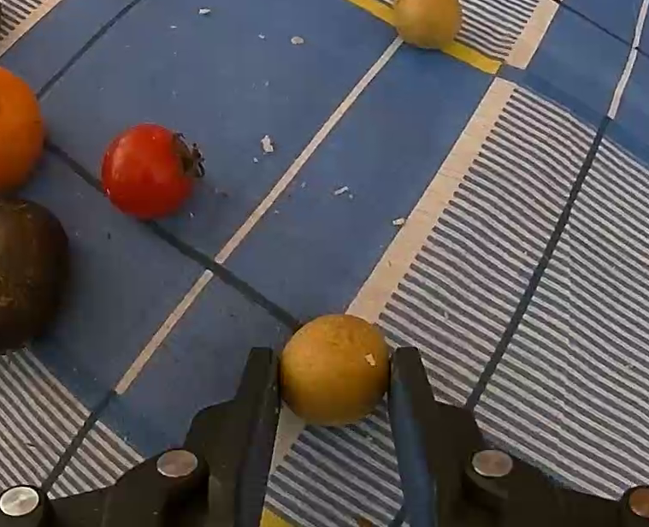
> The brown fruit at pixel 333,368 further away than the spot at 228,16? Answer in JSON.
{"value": false}
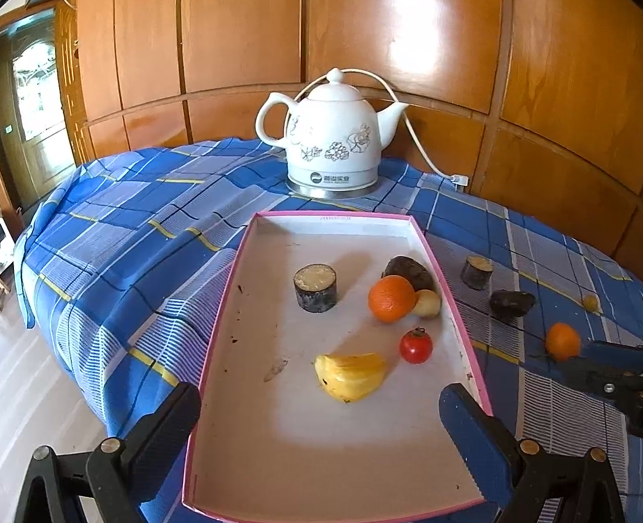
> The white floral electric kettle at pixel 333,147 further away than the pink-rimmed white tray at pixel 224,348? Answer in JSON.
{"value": true}
